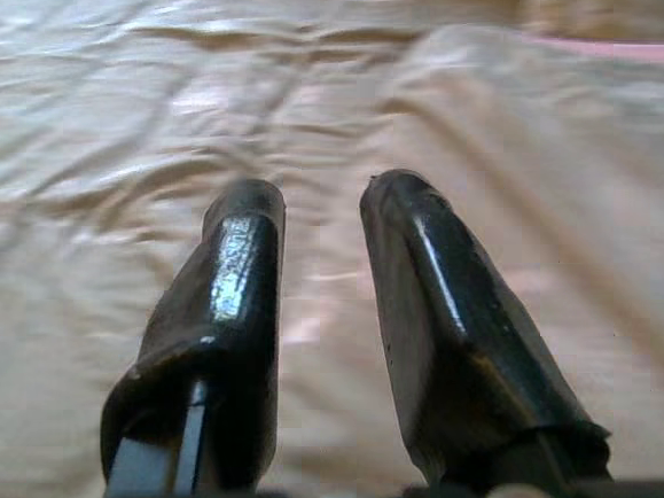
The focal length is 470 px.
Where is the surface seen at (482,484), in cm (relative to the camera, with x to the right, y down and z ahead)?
(2.4, 3.8, 7.6)

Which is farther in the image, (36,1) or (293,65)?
(36,1)

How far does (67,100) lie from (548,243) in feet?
1.901

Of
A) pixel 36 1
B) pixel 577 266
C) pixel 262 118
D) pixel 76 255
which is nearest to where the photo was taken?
pixel 577 266

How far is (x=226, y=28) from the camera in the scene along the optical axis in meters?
0.627

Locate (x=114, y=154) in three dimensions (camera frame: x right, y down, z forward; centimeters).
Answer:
(-24.3, -10.5, 50.0)

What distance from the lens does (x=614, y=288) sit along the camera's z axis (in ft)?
0.788

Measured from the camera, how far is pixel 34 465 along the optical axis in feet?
1.051

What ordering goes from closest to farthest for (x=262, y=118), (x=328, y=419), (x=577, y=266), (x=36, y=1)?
(x=328, y=419), (x=577, y=266), (x=262, y=118), (x=36, y=1)

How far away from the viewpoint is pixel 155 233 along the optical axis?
43.2 centimetres

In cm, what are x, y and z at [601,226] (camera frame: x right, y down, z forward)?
(15.2, -1.3, 26.3)

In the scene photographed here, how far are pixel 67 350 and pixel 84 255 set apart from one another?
96mm

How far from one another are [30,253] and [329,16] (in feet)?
1.533

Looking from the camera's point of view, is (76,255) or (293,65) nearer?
(76,255)

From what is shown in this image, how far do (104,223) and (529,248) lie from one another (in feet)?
1.255

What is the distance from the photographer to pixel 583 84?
340 millimetres

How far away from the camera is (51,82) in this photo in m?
0.589

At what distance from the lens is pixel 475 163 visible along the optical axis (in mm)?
306

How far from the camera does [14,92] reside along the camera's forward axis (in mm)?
582

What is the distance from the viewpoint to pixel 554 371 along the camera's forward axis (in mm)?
73

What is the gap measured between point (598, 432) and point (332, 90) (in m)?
0.514

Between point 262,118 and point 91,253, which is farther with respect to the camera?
point 262,118

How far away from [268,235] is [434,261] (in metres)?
0.025
